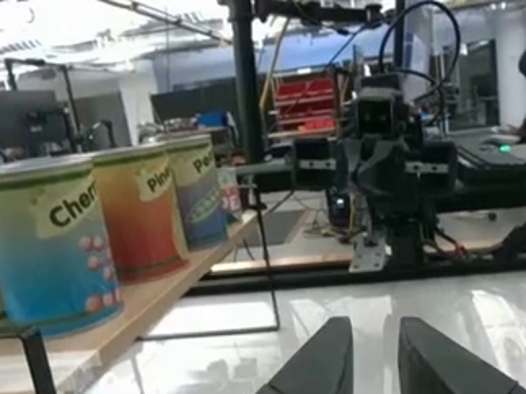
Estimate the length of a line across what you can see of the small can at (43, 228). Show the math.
Physical size ≈ 9.6 cm
Opposite edges: (29, 165), (68, 332)
Size in the image = √((68 − 29)² + (332 − 165)²) = 171 px
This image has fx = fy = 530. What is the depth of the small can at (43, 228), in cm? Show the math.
Distance from the camera = focal length × physical size ÷ size in the image = 530 × 9.6 ÷ 171 = 29.8 cm
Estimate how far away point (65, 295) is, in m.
0.30
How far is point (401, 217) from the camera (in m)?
0.76
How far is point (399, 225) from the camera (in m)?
0.77
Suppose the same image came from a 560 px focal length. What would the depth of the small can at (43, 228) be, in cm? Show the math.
Distance from the camera = focal length × physical size ÷ size in the image = 560 × 9.6 ÷ 171 = 31.4 cm
